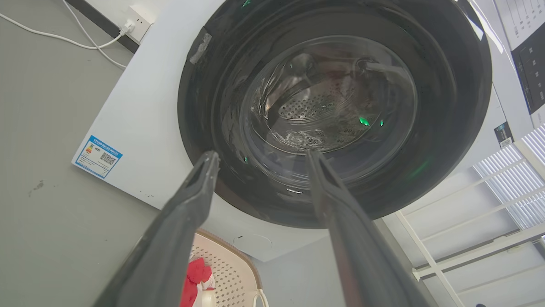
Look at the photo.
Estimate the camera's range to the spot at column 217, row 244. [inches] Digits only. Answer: 20.7
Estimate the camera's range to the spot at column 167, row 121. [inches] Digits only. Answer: 16.2
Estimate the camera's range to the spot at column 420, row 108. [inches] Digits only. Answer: 14.8
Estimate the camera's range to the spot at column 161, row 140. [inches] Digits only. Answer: 17.3
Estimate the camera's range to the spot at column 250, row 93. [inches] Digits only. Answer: 15.1
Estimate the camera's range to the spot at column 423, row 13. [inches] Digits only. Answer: 11.0
